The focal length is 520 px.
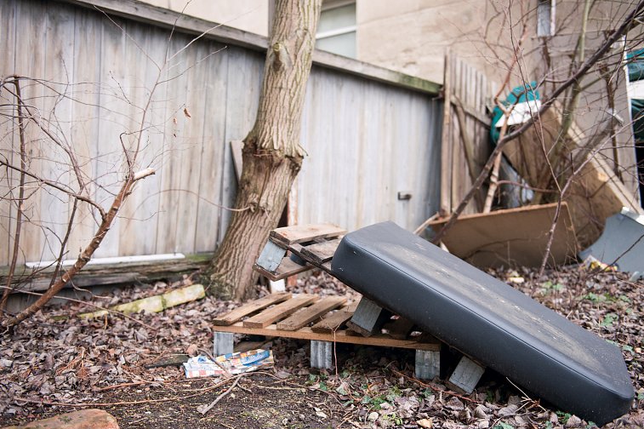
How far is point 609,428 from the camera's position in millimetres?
2669

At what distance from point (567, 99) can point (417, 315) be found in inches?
207

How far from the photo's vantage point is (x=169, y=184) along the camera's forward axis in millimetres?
4907

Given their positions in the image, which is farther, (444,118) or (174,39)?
(444,118)

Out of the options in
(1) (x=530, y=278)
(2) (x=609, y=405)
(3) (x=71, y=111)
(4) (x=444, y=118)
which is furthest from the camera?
(4) (x=444, y=118)

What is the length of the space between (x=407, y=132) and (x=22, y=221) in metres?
4.99

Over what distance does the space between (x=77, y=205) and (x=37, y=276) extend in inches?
25.5

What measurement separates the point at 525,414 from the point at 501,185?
18.1 ft

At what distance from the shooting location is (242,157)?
16.4ft

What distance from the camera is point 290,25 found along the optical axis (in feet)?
16.2

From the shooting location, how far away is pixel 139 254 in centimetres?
477

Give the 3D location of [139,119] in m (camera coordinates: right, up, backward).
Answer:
(-1.66, 0.86, -4.68)

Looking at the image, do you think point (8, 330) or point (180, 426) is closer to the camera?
point (180, 426)

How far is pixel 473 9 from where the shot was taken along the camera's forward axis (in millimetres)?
8907

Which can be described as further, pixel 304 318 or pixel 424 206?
pixel 424 206

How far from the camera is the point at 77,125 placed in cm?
427

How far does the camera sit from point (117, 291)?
4527 mm

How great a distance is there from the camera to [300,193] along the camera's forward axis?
5912mm

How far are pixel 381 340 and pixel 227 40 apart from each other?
3.39m

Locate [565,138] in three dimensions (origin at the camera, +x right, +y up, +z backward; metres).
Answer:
(3.09, 0.97, -6.50)

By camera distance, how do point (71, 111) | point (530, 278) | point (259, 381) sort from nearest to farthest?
point (259, 381) < point (71, 111) < point (530, 278)

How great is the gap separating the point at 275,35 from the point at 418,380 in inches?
134

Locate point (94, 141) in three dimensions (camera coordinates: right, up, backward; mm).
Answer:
(-1924, 616, -4379)
